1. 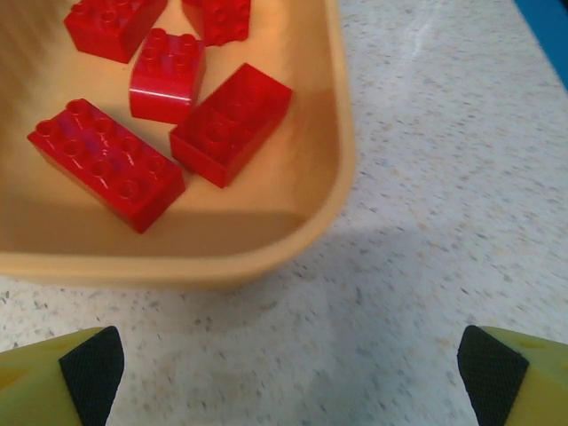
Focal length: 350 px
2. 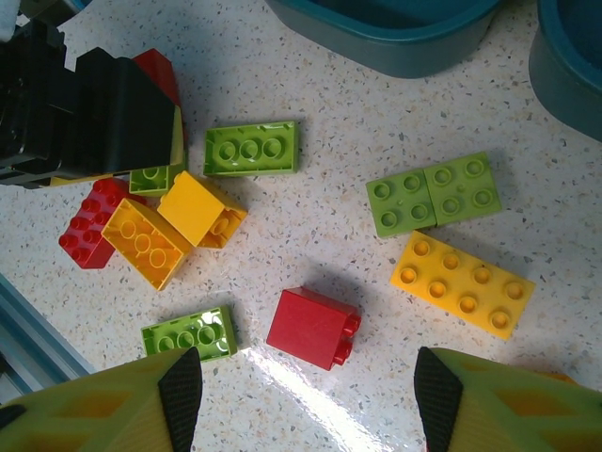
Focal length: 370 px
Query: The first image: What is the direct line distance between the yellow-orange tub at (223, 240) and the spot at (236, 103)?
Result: approximately 7.0 centimeters
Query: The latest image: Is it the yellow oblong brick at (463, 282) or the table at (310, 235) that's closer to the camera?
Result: the yellow oblong brick
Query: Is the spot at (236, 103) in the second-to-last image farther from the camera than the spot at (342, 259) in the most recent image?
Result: no
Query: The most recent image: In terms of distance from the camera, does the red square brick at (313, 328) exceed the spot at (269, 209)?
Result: no
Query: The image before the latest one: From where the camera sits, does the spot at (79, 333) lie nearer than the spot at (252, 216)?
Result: yes
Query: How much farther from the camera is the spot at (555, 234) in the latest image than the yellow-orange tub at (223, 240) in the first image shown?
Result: 2.5 centimeters
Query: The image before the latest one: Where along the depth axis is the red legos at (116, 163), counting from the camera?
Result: approximately 15.4 centimeters
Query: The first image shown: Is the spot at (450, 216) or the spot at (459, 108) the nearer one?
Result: the spot at (450, 216)
